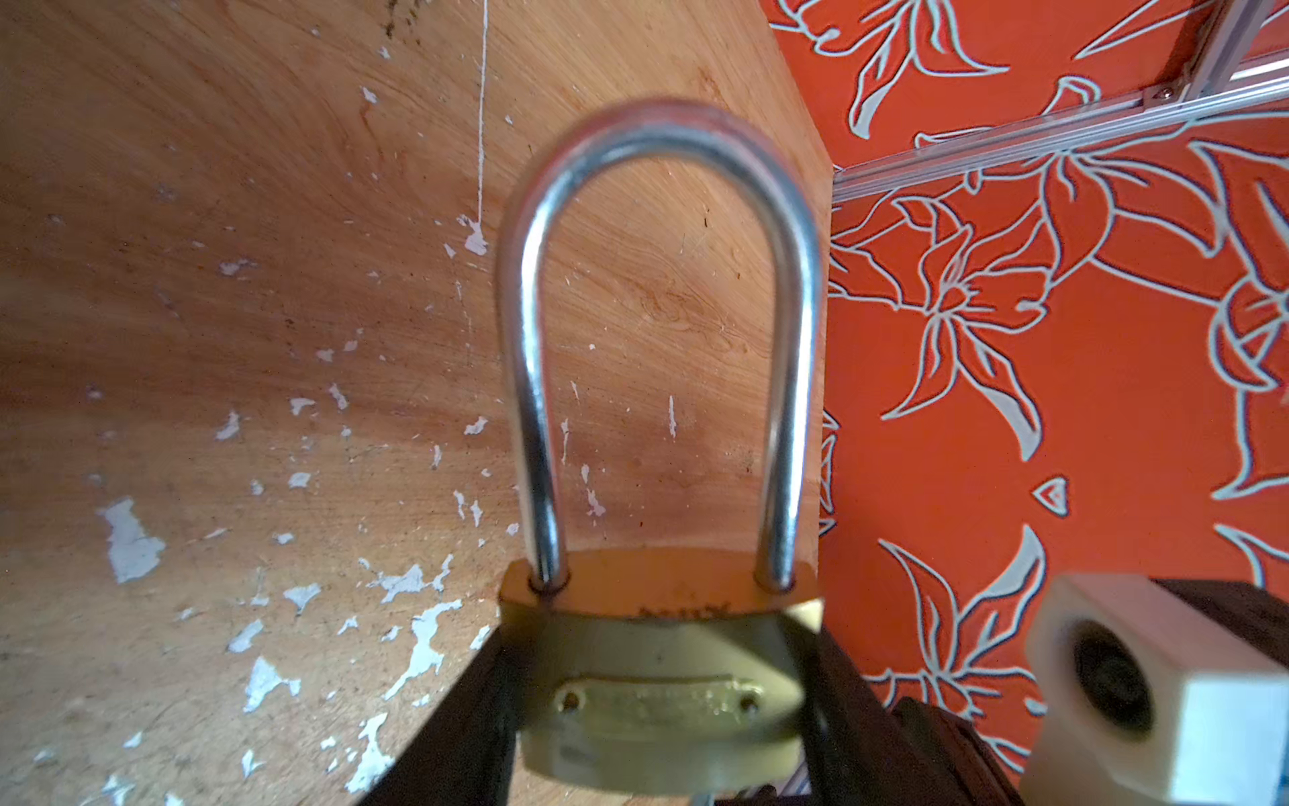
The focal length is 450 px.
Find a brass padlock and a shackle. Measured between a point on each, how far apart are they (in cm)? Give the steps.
Brass padlock: at (664, 642), depth ≈ 7.4 cm
Shackle: at (664, 127), depth ≈ 5.8 cm
Gap across the image ≈ 7.0 cm
Depth gap = 7.4 - 5.8 = 1.6 cm
Total distance = √(gap across the image² + depth gap²) = √(7.0² + 1.6²) = 7.2 cm
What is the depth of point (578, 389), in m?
0.250
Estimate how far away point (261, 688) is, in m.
0.139
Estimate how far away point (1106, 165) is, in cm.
56.5
